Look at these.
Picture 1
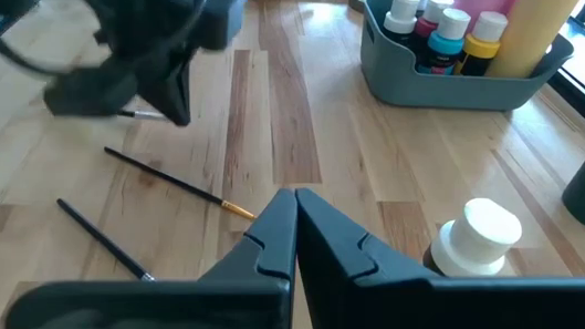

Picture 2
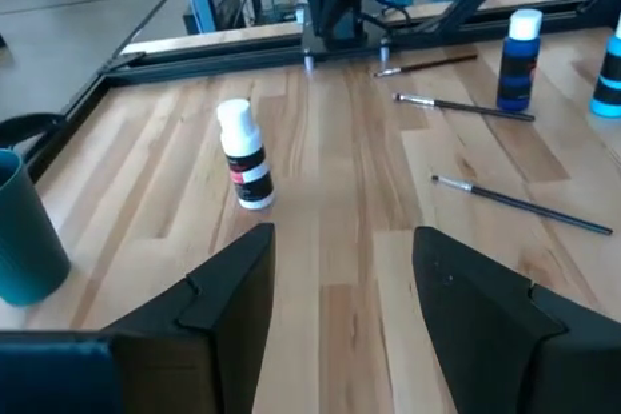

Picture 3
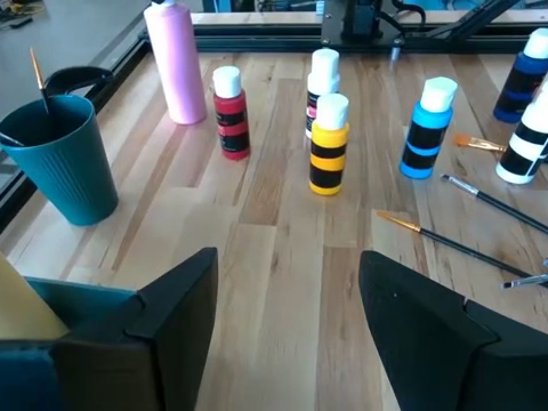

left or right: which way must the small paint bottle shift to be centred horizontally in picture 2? left
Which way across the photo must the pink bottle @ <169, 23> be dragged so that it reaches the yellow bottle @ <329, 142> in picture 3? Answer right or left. right
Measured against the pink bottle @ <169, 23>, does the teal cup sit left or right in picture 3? left
